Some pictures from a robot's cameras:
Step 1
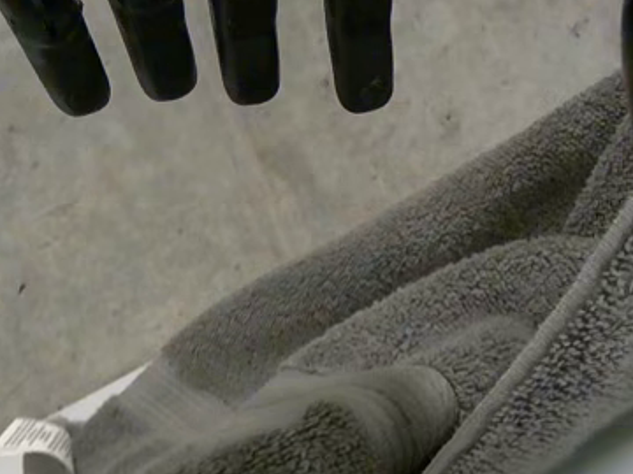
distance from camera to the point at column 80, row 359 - 0.566 m
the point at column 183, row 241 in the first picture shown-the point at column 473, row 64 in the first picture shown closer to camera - the point at column 183, row 241 in the first picture shown
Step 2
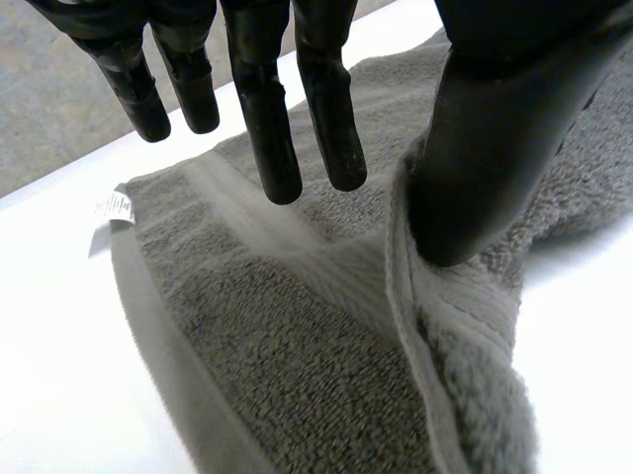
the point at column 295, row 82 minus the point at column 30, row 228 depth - 0.150 m
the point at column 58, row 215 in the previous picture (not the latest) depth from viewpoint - 0.562 m
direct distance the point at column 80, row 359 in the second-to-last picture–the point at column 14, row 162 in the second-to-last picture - 0.161 m
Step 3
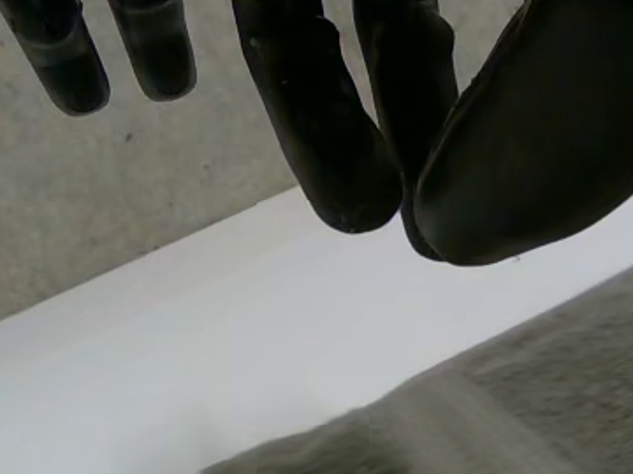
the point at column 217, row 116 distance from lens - 0.651 m
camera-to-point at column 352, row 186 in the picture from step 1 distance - 0.659 m
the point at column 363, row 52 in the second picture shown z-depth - 0.609 m
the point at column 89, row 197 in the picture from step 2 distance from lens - 0.463 m
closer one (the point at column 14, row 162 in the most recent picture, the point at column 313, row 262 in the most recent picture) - the point at column 313, row 262 in the most recent picture
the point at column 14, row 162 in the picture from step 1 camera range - 0.551 m
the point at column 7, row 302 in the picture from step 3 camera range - 0.617 m
